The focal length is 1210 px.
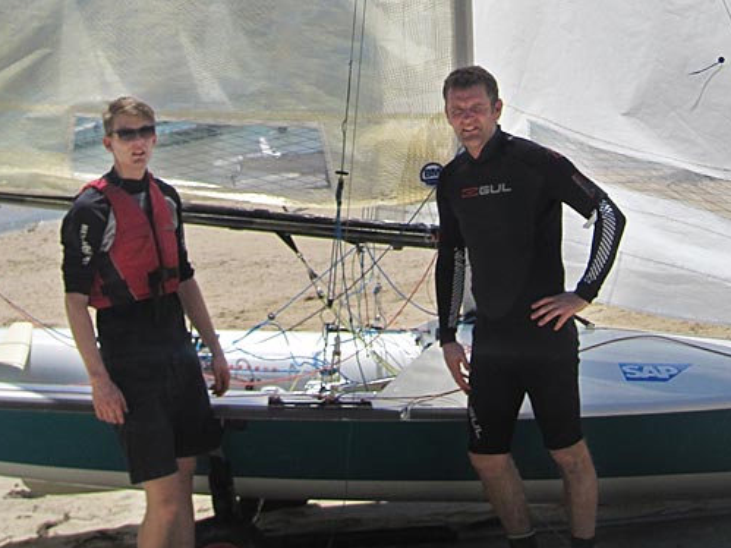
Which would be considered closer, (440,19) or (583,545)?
(583,545)

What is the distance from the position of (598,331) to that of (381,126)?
1073 mm

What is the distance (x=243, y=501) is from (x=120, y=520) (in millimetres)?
805

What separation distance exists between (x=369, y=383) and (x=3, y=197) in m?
1.56

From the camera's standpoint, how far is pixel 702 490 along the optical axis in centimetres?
402

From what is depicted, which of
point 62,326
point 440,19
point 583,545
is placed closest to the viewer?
point 583,545

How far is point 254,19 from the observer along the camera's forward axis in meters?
4.43

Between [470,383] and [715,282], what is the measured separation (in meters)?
0.97

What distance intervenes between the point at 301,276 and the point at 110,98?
492 cm

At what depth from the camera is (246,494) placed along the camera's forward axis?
159 inches

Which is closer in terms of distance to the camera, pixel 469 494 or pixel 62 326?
pixel 469 494

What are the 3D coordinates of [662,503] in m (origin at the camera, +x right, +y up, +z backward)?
(1.09, -0.84, -4.44)

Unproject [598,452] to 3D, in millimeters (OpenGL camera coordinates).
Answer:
(751, -574, -3890)

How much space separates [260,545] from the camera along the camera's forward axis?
12.2 ft

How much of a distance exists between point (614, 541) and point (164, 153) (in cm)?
214

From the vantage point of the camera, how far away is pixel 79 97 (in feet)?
14.9

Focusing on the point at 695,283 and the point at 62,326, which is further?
the point at 62,326

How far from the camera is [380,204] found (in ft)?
14.3

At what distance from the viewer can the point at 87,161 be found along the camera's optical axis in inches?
180

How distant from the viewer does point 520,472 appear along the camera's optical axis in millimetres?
3965

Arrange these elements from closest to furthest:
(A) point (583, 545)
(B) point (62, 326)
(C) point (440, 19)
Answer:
1. (A) point (583, 545)
2. (C) point (440, 19)
3. (B) point (62, 326)

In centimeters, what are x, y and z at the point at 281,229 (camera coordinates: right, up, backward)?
(-30, 16, -439)

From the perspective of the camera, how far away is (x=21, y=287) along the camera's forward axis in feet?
33.6
